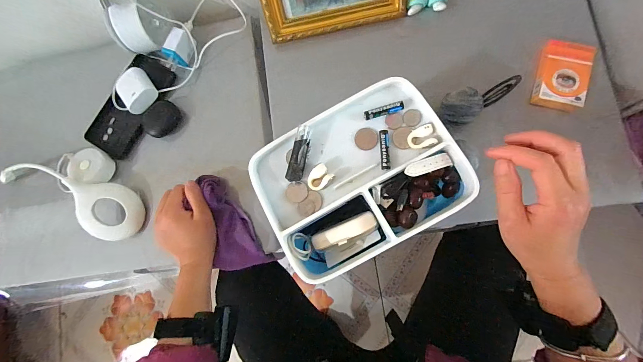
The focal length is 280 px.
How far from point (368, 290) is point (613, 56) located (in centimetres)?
68.9

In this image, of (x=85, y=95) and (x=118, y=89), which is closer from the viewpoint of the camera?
(x=118, y=89)

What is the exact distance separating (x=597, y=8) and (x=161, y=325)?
718 millimetres

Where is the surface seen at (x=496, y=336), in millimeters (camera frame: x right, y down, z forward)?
(307, 272, 493)

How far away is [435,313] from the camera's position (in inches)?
21.72

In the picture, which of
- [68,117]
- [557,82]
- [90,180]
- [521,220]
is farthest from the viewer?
[68,117]

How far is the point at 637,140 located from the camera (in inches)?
16.34

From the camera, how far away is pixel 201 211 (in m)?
0.384

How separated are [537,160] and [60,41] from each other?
706mm

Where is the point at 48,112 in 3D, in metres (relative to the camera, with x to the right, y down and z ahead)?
(-0.483, -0.122, 0.498)

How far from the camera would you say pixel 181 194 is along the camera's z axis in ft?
1.273

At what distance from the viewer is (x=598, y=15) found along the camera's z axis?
0.401 metres

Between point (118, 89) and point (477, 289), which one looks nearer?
point (118, 89)

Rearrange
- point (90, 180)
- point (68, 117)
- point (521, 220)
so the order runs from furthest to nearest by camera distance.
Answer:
point (68, 117)
point (90, 180)
point (521, 220)

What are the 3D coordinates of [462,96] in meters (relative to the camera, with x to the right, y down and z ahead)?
(0.177, -0.106, 0.354)

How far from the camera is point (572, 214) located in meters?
0.235

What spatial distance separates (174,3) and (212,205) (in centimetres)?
31.2

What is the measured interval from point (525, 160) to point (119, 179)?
540 millimetres

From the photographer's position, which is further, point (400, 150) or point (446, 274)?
point (446, 274)

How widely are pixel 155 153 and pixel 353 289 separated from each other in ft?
2.017

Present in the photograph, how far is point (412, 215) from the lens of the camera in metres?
0.285

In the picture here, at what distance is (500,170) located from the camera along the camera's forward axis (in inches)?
10.42

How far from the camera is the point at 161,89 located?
44.2 centimetres
